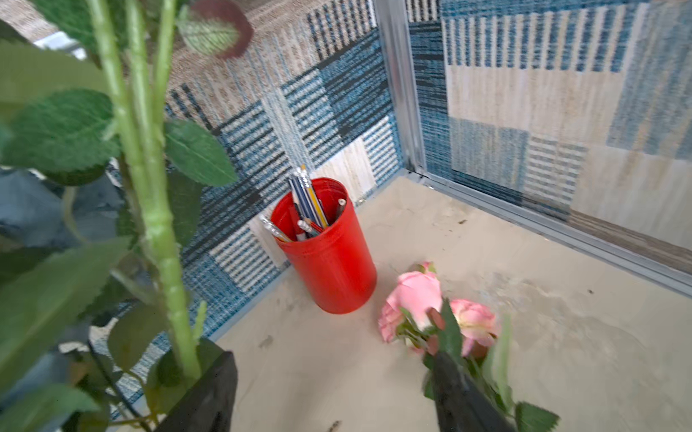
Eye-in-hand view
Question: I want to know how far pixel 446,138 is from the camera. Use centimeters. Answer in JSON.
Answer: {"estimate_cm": 53.3}

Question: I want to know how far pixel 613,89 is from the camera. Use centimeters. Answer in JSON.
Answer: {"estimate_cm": 31.4}

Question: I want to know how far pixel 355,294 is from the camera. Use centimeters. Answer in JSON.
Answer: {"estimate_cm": 38.9}

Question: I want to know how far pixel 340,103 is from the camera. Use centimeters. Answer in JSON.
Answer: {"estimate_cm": 47.0}

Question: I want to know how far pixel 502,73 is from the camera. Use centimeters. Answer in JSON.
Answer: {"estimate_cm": 38.8}

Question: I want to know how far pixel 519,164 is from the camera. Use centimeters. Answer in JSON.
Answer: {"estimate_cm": 45.6}

